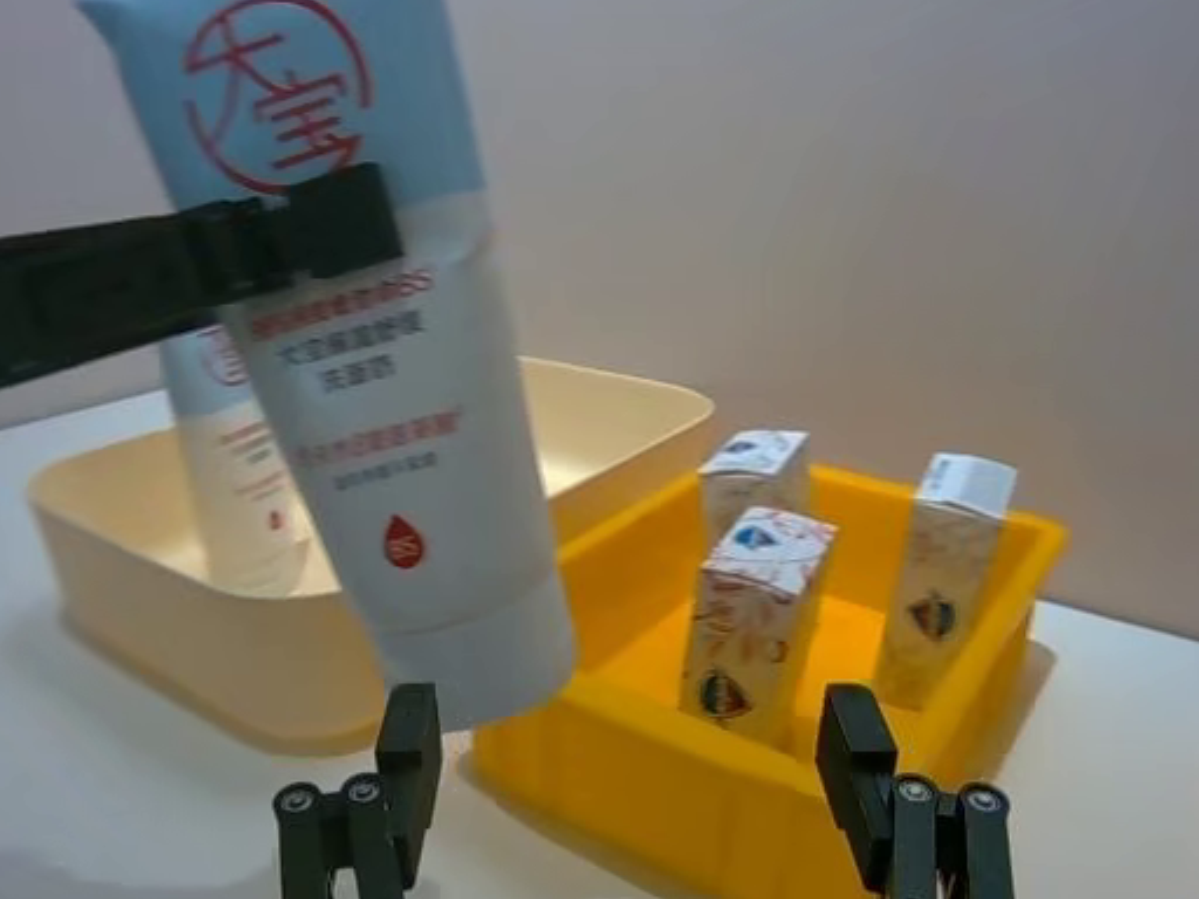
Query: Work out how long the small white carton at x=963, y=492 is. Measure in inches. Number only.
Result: 4
